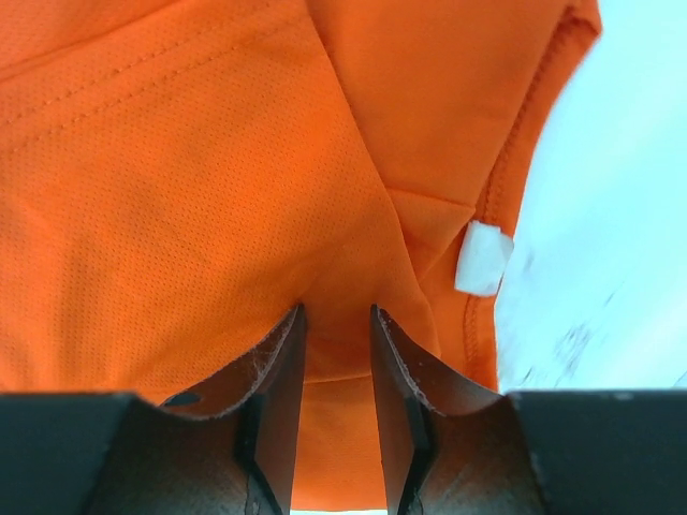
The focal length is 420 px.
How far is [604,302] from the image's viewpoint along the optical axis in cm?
18.4

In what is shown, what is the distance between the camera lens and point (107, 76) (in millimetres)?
120

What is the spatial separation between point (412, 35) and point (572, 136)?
0.227 feet

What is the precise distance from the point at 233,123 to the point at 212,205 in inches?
1.07

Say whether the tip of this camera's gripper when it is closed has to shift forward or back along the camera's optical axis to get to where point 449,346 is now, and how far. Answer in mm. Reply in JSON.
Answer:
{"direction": "forward", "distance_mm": 31}

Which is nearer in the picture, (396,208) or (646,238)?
(396,208)

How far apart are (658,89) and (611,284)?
79mm

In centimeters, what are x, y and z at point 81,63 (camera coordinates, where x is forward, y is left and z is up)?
(11.8, 7.4, 5.5)

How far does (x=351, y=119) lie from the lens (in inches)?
5.45

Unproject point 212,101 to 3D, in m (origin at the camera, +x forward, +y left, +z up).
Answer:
(0.127, 0.040, 0.048)

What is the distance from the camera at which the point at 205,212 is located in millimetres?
139

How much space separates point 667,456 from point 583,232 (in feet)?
0.514

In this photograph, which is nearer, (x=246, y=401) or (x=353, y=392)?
(x=246, y=401)

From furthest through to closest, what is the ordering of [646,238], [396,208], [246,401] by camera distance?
[646,238] → [396,208] → [246,401]

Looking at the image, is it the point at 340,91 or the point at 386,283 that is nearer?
the point at 340,91

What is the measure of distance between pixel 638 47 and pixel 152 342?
7.76 inches

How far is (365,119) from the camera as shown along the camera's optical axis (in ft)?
0.462

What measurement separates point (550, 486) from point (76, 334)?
156mm

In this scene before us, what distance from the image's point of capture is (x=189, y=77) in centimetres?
12.4

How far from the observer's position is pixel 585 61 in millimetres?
141

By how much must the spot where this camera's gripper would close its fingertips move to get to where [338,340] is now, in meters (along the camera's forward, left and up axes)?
(0.019, -0.001, -0.012)

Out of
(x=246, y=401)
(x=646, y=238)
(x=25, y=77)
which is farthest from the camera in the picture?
(x=646, y=238)

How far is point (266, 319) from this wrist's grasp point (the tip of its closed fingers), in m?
0.028

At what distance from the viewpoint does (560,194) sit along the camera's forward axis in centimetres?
15.8

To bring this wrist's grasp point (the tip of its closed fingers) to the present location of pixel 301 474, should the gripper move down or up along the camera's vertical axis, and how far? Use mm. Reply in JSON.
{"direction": "down", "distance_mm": 72}

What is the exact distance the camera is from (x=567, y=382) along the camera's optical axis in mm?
199

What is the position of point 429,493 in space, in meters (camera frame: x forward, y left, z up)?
(0.061, -0.013, -0.034)
